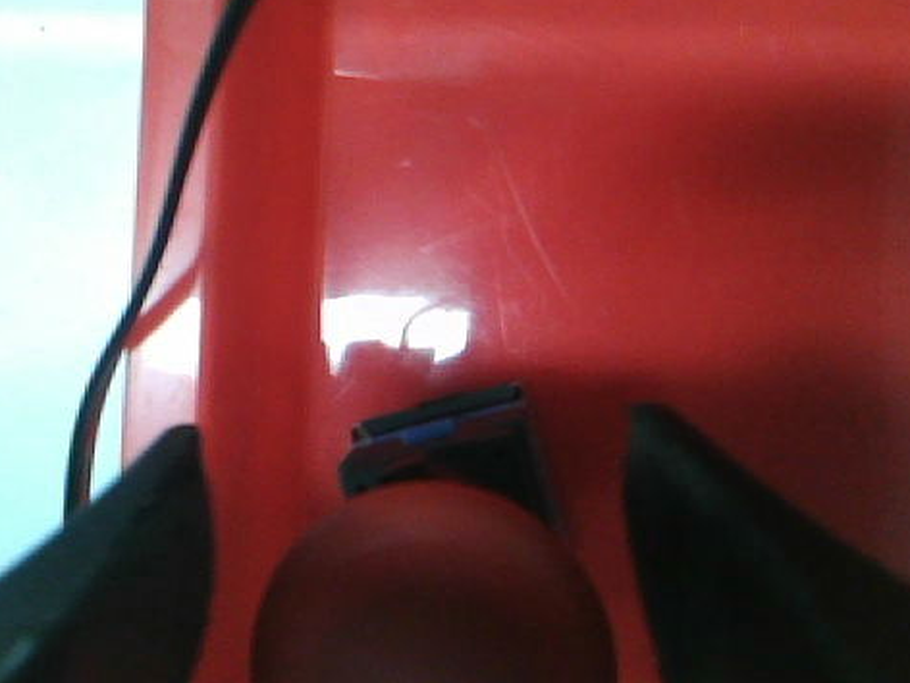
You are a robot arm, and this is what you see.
> How much should the claw move across and up or down to aim at the red tray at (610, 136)?
[a] right by 3.3 cm, down by 2.6 cm
[b] left by 3.3 cm, down by 2.6 cm
[c] left by 3.3 cm, up by 2.6 cm
[d] right by 3.3 cm, up by 2.6 cm
[d]
> How far forward until the jaws are level with the red tray?
[a] 7.1 cm
[b] 4.7 cm
[a]
